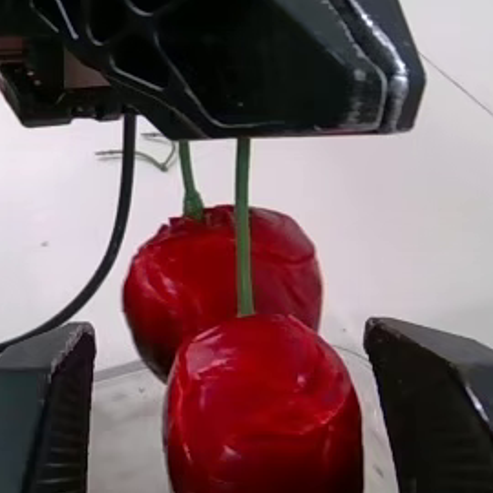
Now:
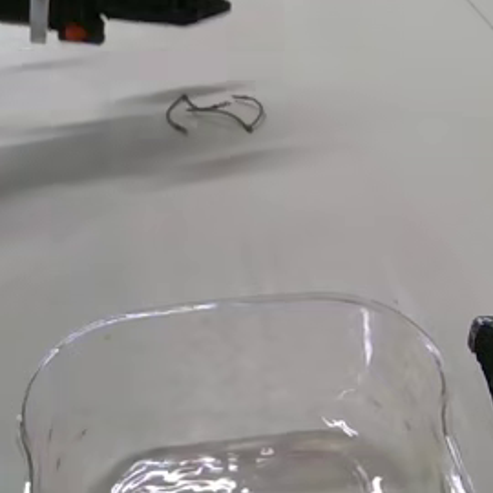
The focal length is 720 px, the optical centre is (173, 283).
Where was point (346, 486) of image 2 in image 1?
out of view
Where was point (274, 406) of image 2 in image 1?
hidden
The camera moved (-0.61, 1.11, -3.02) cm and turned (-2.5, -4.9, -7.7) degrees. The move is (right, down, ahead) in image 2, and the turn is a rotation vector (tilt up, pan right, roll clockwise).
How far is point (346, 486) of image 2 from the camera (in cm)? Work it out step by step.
Same point in image 1: out of view, so can't triangulate
Depth ≈ 29.7 cm
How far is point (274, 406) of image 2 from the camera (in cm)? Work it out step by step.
Same point in image 1: hidden, so can't triangulate
Depth ≈ 31.9 cm
